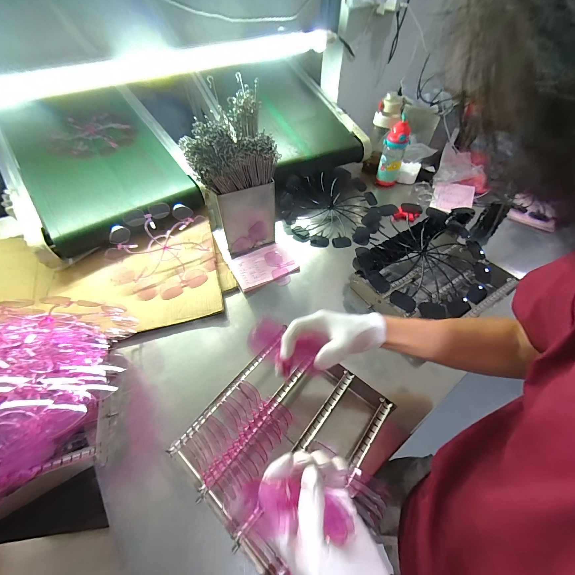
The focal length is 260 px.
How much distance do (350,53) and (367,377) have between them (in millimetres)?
1166

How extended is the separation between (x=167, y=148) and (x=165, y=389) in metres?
0.76

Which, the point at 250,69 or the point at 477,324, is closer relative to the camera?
the point at 477,324

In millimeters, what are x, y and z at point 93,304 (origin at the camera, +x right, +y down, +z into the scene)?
(-478, 41, 627)

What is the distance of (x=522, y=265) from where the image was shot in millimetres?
1761

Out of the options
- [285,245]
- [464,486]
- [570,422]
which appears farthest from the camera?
[285,245]

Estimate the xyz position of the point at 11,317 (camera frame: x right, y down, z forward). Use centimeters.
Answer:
(-54.8, 5.9, 50.3)

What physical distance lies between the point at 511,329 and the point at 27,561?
90.9cm

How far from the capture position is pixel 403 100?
91.3 centimetres

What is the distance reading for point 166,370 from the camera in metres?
0.56

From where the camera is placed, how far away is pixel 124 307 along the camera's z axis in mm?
630

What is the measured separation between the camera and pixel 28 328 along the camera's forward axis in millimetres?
447

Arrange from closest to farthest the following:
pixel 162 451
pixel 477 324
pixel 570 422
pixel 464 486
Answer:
pixel 570 422, pixel 464 486, pixel 477 324, pixel 162 451

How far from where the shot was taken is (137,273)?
693mm

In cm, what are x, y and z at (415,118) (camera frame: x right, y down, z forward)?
(47.5, -63.0, 97.8)

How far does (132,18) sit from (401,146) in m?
0.83

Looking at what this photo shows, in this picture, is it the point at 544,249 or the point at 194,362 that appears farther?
the point at 544,249

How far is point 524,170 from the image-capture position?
987 mm

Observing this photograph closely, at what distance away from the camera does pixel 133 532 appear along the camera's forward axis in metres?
0.41

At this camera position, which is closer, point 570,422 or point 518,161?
point 570,422

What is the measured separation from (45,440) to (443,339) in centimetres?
64.2

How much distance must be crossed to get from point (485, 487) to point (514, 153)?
1.20 meters

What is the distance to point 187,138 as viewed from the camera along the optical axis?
51.5 centimetres
